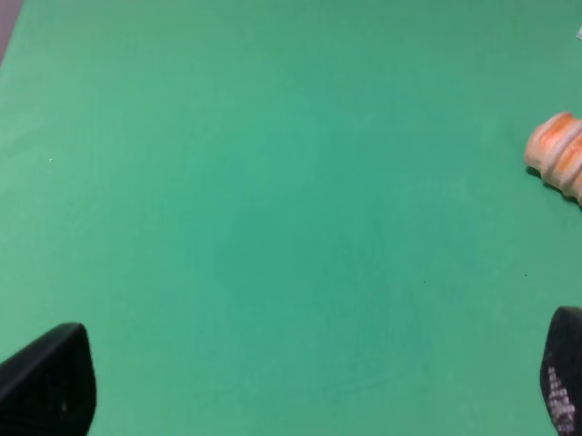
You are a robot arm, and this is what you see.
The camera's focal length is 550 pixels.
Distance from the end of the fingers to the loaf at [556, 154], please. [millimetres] Around 343 millimetres.
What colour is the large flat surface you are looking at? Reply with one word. Green
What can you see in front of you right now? A mostly empty green surface with a ridged orange and cream object partly in view at the right edge, and my two black gripper fingertips in the lower corners.
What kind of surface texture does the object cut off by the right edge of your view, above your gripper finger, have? Ridged, with rounded segments
